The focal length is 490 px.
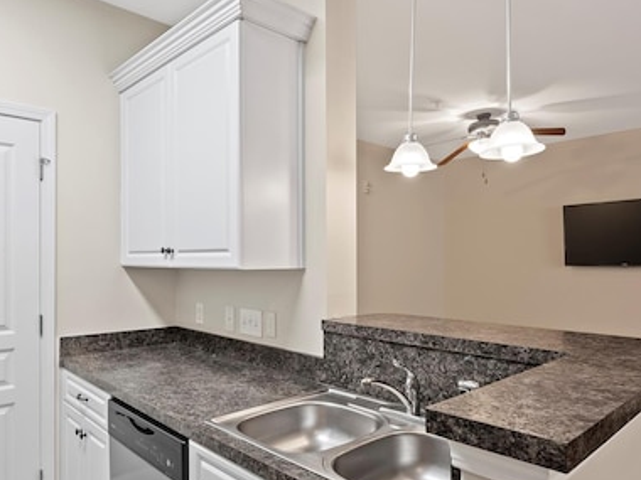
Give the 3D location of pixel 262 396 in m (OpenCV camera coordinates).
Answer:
(-0.21, 0.56, 1.68)

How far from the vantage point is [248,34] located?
1.80 metres

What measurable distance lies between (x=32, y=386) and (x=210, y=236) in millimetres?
1175

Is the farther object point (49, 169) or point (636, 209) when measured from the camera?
point (636, 209)

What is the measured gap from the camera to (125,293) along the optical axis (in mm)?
2538

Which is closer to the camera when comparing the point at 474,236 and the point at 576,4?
the point at 576,4

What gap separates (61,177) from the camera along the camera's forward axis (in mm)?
2334

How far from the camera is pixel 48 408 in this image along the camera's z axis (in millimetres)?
2211

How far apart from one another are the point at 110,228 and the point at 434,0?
2.04 m

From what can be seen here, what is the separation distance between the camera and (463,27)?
115 inches

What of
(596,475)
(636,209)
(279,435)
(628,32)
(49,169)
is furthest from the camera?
(636,209)

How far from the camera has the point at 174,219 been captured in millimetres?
2087

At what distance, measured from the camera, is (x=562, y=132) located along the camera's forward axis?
3895 mm

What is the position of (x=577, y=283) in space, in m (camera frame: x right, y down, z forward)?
(2.72, 0.48, 5.28)

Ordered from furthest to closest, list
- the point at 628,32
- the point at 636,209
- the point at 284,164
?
the point at 636,209 > the point at 628,32 > the point at 284,164

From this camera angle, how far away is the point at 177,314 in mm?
2728

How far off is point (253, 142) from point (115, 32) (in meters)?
1.34

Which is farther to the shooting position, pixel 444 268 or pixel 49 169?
pixel 444 268

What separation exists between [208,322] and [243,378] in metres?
0.61

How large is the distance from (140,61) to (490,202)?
15.6 ft

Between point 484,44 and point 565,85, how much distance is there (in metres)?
1.07

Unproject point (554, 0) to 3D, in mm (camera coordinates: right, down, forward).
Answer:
(1190, -1217, 2630)

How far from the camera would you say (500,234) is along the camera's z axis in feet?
19.5
